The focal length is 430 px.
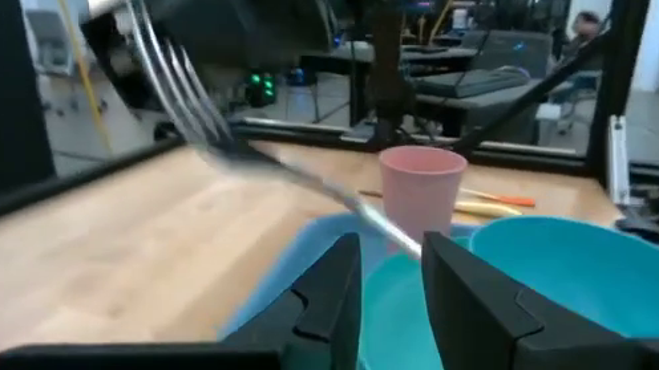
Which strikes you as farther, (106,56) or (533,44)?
(533,44)

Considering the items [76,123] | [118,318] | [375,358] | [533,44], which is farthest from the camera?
[76,123]

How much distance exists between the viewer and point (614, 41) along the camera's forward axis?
2.013 ft

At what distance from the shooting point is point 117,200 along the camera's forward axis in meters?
0.57

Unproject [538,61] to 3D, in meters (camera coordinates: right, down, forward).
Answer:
(1.039, -0.613, 2.067)

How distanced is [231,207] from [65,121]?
422.9 cm

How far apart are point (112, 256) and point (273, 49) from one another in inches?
13.37

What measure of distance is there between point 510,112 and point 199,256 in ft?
1.76

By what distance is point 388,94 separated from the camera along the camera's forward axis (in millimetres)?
758

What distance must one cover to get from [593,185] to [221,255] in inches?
22.42

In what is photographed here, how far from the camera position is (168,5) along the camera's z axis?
0.16m

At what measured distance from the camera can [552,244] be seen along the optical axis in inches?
13.03

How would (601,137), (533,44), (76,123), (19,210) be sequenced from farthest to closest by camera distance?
(76,123) → (533,44) → (601,137) → (19,210)

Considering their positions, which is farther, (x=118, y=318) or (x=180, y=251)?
(x=180, y=251)

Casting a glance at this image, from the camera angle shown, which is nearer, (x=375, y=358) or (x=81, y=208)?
(x=375, y=358)

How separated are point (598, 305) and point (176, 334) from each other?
31.4 cm

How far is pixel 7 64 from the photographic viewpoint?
6.955 ft

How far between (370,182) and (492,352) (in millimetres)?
585

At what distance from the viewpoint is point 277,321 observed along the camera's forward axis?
0.07 meters

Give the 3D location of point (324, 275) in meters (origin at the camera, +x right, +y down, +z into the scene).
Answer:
(-0.001, 0.017, 0.081)

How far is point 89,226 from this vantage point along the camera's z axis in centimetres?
50.4

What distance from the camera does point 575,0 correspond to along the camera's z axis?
413.8 centimetres

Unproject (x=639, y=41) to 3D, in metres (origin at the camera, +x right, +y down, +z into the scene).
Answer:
(0.460, -0.213, 0.607)
